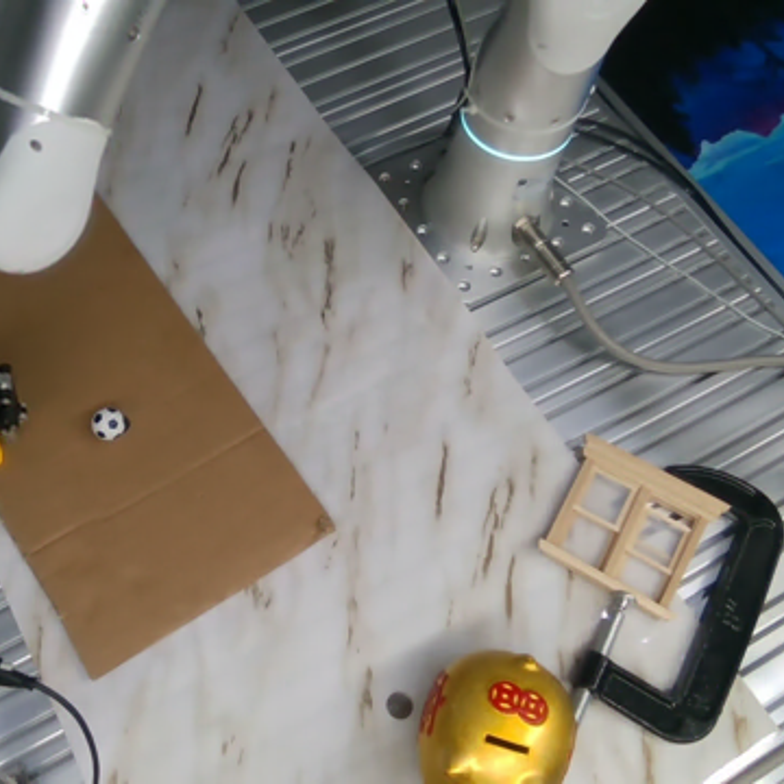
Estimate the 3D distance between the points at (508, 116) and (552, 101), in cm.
4.7
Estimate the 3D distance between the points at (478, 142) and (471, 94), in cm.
5.2
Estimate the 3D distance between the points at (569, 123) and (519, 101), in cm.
7.5
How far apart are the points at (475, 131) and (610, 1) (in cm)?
21.3
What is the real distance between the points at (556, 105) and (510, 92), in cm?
4.8
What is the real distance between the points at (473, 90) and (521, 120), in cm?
6.4
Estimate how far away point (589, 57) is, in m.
0.96
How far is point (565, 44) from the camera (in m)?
0.93
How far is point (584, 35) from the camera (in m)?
0.93
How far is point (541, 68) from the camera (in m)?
0.96
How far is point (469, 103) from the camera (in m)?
1.07
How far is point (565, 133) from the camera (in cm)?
106.6
